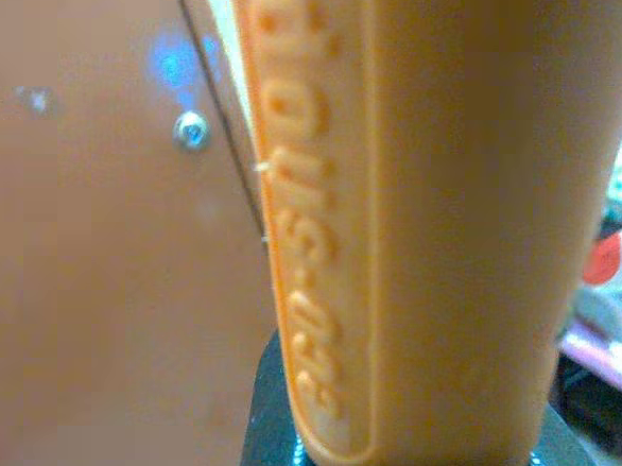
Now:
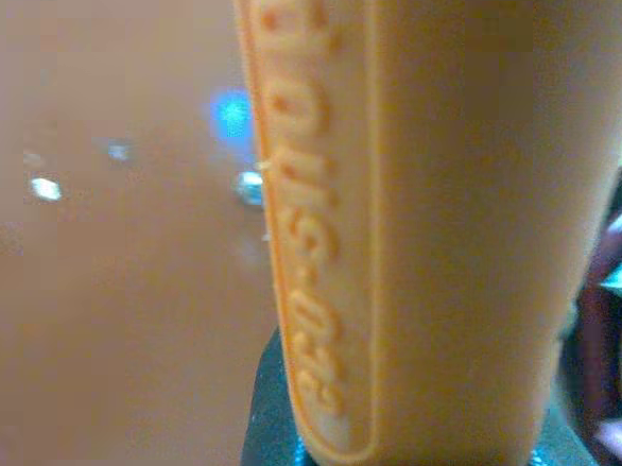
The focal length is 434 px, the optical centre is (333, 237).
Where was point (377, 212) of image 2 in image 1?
moved
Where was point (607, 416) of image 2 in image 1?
hidden
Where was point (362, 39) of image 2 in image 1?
moved
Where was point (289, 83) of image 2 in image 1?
moved
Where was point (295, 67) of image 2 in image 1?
moved
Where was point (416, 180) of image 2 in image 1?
moved
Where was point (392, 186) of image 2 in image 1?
moved
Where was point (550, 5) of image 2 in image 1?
on the gripper
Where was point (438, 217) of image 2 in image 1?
moved
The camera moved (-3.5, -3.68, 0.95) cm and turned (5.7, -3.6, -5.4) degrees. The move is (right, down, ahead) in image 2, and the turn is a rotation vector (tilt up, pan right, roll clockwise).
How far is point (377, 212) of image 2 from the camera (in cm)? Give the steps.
Match in image 1: it moved, so can't triangulate
Depth ~ 5.0 cm
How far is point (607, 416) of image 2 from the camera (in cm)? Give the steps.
Match in image 1: hidden, so can't triangulate
Depth ~ 82.4 cm
